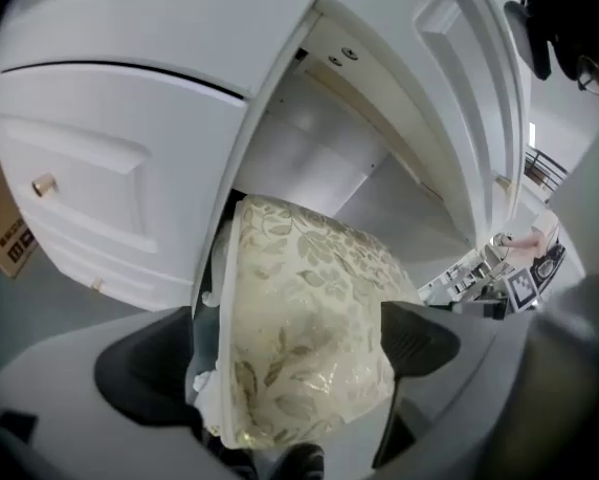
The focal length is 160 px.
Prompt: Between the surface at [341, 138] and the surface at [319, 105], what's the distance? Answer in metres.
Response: 0.176 m

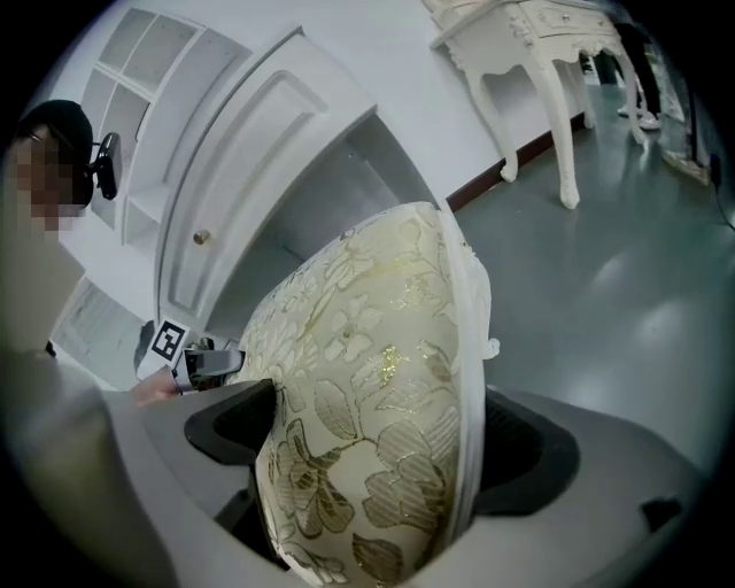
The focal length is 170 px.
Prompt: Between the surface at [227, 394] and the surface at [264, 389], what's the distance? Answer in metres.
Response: 0.022 m

